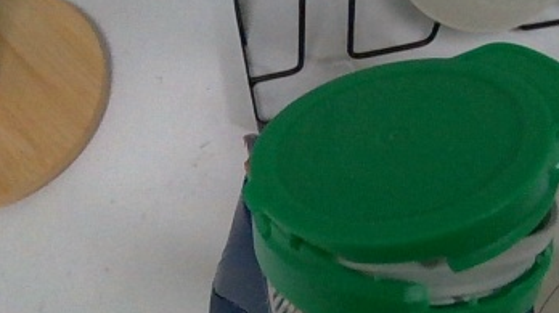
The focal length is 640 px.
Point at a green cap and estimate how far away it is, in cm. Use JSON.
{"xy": [413, 159], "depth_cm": 6.5}
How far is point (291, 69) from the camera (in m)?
0.317
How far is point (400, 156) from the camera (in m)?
0.066
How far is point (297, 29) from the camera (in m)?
0.319
